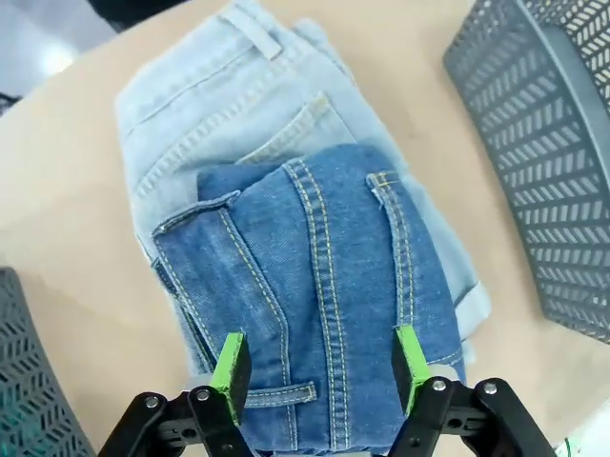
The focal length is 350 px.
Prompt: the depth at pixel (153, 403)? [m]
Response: 0.090

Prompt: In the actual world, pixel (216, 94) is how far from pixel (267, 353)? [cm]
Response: 16.7

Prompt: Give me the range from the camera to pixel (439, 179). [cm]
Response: 26.7

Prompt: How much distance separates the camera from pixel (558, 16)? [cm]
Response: 25.1

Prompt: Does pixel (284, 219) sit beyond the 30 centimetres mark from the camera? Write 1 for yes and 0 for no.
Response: 0

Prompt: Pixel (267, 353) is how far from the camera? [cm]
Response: 19.6

